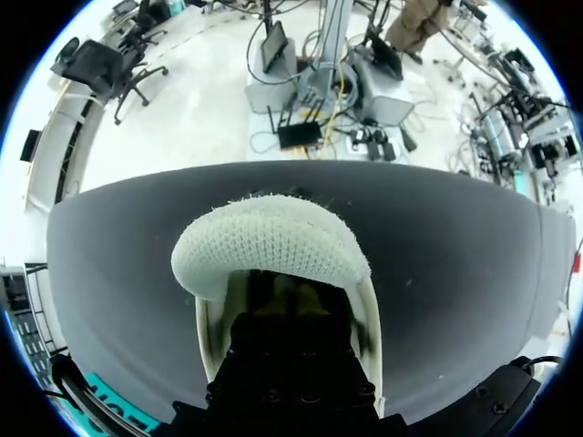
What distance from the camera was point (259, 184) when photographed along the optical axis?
0.151 meters

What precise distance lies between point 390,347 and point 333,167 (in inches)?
6.67

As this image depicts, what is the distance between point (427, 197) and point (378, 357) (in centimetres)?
14.4

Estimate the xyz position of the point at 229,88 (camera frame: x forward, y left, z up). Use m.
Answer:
(0.999, 0.420, 0.896)

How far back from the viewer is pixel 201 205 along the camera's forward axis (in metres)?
0.150

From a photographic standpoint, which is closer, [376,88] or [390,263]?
[390,263]

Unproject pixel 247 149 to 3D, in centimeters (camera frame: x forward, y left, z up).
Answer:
(84.6, 21.2, 34.9)

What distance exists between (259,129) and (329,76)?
1.421 feet

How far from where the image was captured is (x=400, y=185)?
14.8cm

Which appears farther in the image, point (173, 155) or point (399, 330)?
point (173, 155)

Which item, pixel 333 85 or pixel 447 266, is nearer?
pixel 447 266

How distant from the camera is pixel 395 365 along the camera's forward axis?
0.130 metres

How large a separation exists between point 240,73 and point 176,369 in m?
1.522

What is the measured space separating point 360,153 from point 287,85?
0.444 metres

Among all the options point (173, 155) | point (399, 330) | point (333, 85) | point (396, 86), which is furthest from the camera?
point (173, 155)

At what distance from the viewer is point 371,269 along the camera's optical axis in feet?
0.462

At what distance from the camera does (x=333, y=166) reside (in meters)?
0.151

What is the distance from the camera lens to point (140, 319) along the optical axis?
14.1cm

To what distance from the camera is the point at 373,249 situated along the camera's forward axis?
14.2cm

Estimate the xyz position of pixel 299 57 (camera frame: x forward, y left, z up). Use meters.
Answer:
(0.688, -0.034, 0.820)

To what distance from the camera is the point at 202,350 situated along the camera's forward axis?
0.238 ft

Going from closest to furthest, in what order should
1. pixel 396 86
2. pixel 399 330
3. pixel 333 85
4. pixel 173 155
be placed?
pixel 399 330 → pixel 396 86 → pixel 333 85 → pixel 173 155

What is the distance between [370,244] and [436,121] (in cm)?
147.0
